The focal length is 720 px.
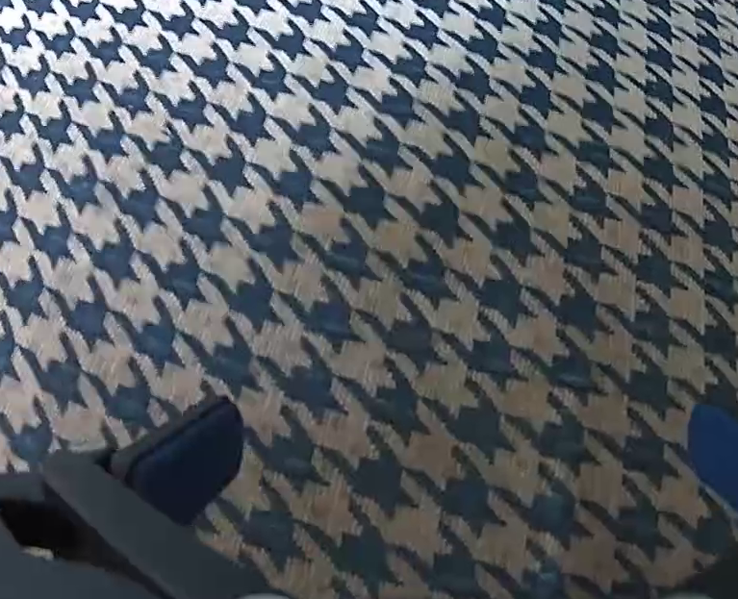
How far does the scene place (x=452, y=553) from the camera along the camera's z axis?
0.184 metres

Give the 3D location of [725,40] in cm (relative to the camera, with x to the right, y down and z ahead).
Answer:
(16.5, -12.0, 28.9)

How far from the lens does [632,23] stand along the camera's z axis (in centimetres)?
29.1

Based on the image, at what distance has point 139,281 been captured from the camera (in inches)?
8.72

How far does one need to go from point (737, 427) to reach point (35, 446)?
0.181 metres

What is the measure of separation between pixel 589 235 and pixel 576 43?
0.325ft

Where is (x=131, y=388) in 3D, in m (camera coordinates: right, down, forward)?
(-0.070, 0.027, 0.203)

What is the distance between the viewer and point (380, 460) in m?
0.197

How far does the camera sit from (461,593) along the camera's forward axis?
0.177 metres

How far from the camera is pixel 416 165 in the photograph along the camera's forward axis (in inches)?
9.64

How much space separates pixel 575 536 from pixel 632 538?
1.7 cm

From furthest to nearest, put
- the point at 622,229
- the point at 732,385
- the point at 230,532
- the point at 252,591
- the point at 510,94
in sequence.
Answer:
the point at 510,94 → the point at 622,229 → the point at 732,385 → the point at 230,532 → the point at 252,591

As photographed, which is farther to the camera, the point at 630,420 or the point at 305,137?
the point at 305,137

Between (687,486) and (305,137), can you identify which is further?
(305,137)

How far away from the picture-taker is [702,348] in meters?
0.213

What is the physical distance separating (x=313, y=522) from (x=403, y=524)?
0.079 ft

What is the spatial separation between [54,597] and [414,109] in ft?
0.736

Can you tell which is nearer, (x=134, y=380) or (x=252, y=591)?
(x=252, y=591)

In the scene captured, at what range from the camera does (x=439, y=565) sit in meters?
0.181

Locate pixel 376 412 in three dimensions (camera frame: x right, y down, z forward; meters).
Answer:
(0.002, 0.032, 0.204)

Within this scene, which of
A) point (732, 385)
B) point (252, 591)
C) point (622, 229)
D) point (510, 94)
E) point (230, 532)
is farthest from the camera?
point (510, 94)

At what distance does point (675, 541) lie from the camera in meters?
0.183

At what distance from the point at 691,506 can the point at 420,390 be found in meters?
0.087
